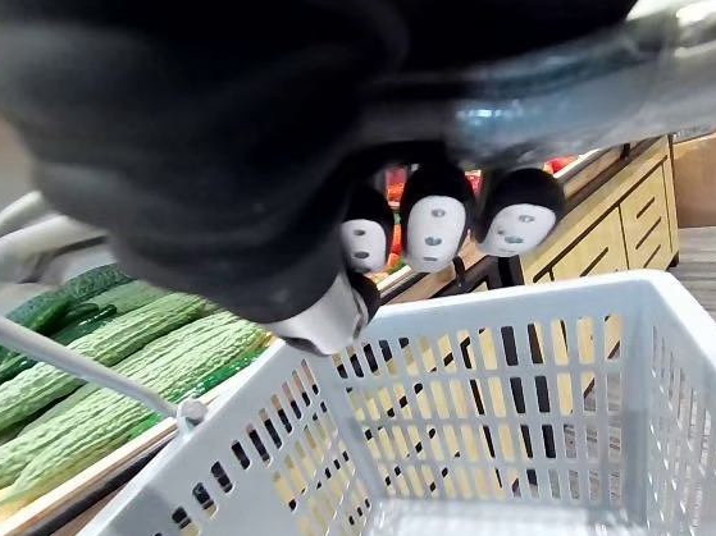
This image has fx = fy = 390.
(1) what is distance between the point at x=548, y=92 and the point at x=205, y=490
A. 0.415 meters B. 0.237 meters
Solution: B.
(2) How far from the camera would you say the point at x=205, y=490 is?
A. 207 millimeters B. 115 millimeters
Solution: A.
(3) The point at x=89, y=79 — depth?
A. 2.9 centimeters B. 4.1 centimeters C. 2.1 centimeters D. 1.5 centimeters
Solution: B.
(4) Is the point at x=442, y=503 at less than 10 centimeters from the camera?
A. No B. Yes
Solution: A.
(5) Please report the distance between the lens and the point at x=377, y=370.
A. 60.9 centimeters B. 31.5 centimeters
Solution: B.
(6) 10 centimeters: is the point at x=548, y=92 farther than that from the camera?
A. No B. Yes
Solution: A.
